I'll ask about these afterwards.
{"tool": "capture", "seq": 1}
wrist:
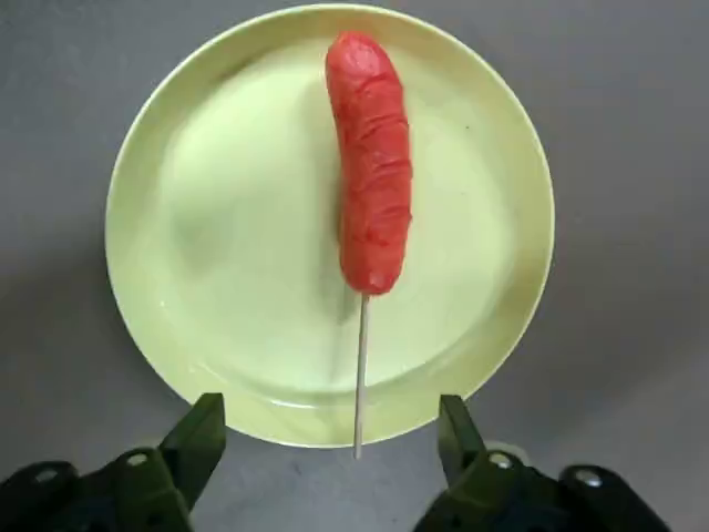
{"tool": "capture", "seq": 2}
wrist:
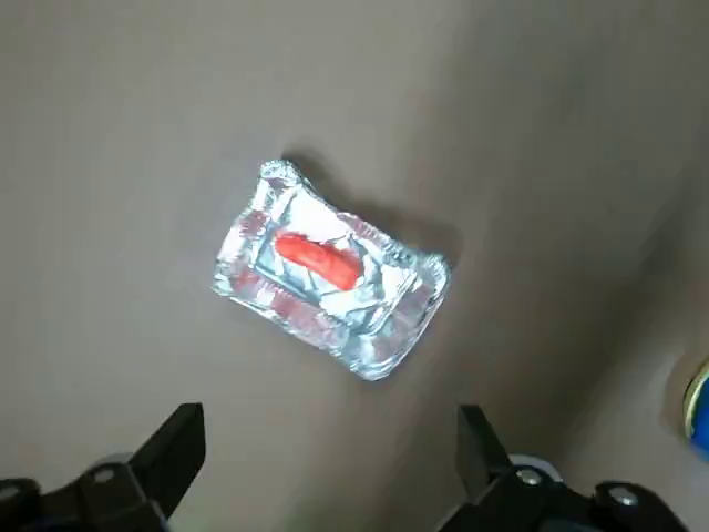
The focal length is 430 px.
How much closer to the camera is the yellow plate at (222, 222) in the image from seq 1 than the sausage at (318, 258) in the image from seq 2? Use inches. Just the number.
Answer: 10.7
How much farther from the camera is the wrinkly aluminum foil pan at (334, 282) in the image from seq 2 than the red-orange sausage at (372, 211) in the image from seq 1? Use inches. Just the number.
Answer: 11.8
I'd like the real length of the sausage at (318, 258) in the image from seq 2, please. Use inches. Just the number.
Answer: 3.6
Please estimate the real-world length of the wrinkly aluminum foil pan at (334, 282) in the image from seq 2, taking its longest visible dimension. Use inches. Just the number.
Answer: 8.7
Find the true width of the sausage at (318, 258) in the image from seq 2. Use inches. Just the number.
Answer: 1.3
